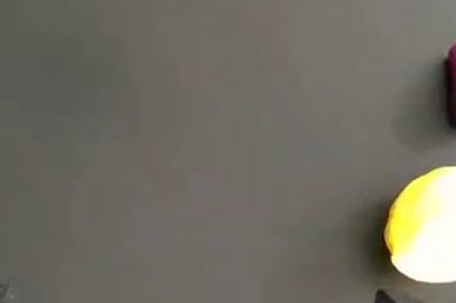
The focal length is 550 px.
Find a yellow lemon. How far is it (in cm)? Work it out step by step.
Position in the image: (446, 228)
Edge pixels: (446, 167), (446, 281)
Size in pixels = 281 − 167 = 114 px
True size ≈ 5.6 cm
Depth = focal length × true size / size in pixels = 550 × 5.6 / 114 = 27.0 cm
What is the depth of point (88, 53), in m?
0.298
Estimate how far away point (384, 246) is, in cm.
28.8
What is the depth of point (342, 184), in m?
0.296
